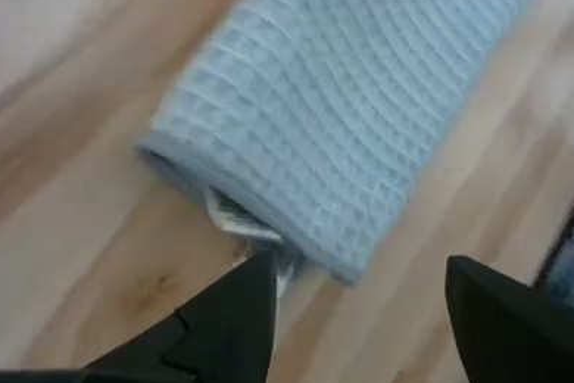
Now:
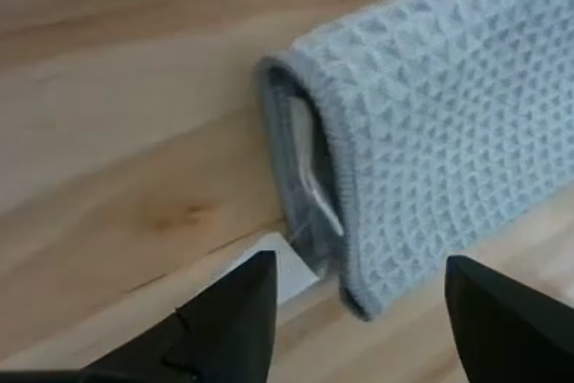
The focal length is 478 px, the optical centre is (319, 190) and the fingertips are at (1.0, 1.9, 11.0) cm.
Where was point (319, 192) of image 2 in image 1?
[240, 222]
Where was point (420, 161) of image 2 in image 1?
[319, 140]
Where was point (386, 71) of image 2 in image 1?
[228, 106]
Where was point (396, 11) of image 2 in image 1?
[215, 50]
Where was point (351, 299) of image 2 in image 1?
[336, 276]
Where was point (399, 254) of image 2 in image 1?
[352, 219]
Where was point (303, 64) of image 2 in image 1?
[160, 138]
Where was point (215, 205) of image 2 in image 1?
[177, 269]
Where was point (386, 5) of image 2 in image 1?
[205, 50]
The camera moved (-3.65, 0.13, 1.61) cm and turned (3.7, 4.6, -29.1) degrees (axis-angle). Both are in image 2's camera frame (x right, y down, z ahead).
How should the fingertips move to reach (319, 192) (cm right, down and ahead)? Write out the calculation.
Match in image 1: (240, 222)
Lens distortion: small
Without the rotation = (240, 222) rotated by (-3.7, -4.6, 29.1) degrees = (188, 200)
Disparity in x = 188 - 319 = -131 px
Pixels from centre = 188 - 319 = -131 px
Depth = (focal length * move right - pixels from centre * move ahead) / disparity = (478 * (-3.65) - (-131) * 1.61) / (-131) = (-1744.7 - (-210.91)) / (-131) = -1533.79 / (-131) = 11.7 cm
Right of the camera = (x - centre x) * depth / focal length = (319 - 319) * 11.7 / 478 = 0.0 cm
Down from the camera = (y - centre y) * depth / focal length = (192 - 190) * 11.7 / 478 = 0.0 cm
Offset = (right, down, depth) - fingertips = (0.0, 0.0, 11.7) - (1.0, 1.9, 11.0) = (-1.0, -1.9, 0.7) cm
Is that point where the fingertips would close? maybe
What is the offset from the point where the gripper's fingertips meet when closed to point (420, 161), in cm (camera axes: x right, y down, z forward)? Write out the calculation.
Match in image 1: (319, 140)
Lens distortion: small
Without the rotation = (319, 140) rotated by (-3.7, -4.6, 29.1) degrees = (299, 166)
Disparity in x = 299 - 420 = -121 px
Pixels from centre = 299 - 319 = -20 px
Depth = (focal length * move right - pixels from centre * move ahead) / disparity = (478 * (-3.65) - (-20) * 1.61) / (-121) = (-1744.7 - (-32.2)) / (-121) = -1712.5 / (-121) = 14.2 cm
Right of the camera = (x - centre x) * depth / focal length = (420 - 319) * 14.2 / 478 = 3.0 cm
Down from the camera = (y - centre y) * depth / focal length = (161 - 190) * 14.2 / 478 = -0.9 cm
Offset = (right, down, depth) - fingertips = (3.0, -0.9, 14.2) - (1.0, 1.9, 11.0) = (2.0, -2.8, 3.2) cm
Is that point where the fingertips would close? no
